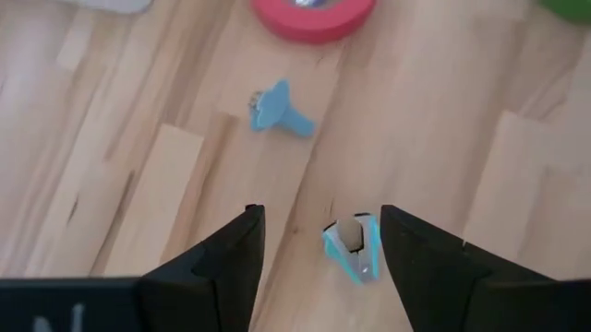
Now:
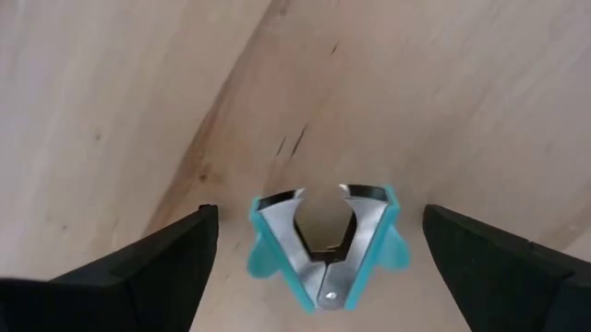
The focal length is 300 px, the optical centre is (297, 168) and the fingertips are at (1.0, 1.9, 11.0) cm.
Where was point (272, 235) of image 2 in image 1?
[331, 242]
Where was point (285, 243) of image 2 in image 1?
[338, 245]
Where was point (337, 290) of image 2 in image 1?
[367, 267]
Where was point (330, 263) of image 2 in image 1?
[358, 252]
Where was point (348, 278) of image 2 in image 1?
[368, 263]
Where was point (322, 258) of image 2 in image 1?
[354, 251]
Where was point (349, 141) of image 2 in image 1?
[353, 200]
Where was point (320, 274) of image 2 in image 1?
[356, 259]
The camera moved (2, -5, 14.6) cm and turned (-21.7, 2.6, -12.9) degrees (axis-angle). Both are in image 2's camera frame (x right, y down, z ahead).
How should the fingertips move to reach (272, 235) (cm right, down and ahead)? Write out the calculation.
Match in image 1: (331, 242)
Lens distortion: small
Corrected for the turn = (331, 242) rotated by (21.7, -2.6, 12.9) degrees = (312, 132)
Parallax in y = 132 - 235 = -103 px
Pixels from centre = 132 - 168 = -36 px
Depth = (focal length * move down - pixels from centre * move ahead) / parallax = (300 * (-5) - (-36) * 14.6) / (-103) = (-1500 - (-525.6)) / (-103) = -974.4 / (-103) = 9.5 cm
Right of the camera = (x - centre x) * depth / focal length = (272 - 297) * 9.5 / 300 = -0.8 cm
Down from the camera = (y - centre y) * depth / focal length = (235 - 168) * 9.5 / 300 = 2.1 cm
From the fingertips = (right, down, depth) - fingertips = (-0.8, 2.1, 9.5) - (1.0, 1.9, 11.0) = (-1.8, 0.2, -1.5) cm
Between the fingers? yes
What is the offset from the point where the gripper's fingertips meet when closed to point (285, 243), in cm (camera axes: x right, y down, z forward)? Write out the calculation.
Match in image 1: (338, 245)
Lens distortion: small
Corrected for the turn = (338, 245) rotated by (21.7, -2.6, 12.9) degrees = (318, 136)
Parallax in y = 136 - 243 = -107 px
Pixels from centre = 136 - 168 = -32 px
Depth = (focal length * move down - pixels from centre * move ahead) / parallax = (300 * (-5) - (-32) * 14.6) / (-107) = (-1500 - (-467.2)) / (-107) = -1032.8 / (-107) = 9.7 cm
Right of the camera = (x - centre x) * depth / focal length = (285 - 297) * 9.7 / 300 = -0.4 cm
Down from the camera = (y - centre y) * depth / focal length = (243 - 168) * 9.7 / 300 = 2.4 cm
From the fingertips = (right, down, depth) - fingertips = (-0.4, 2.4, 9.7) - (1.0, 1.9, 11.0) = (-1.4, 0.5, -1.3) cm
Between the fingers? yes
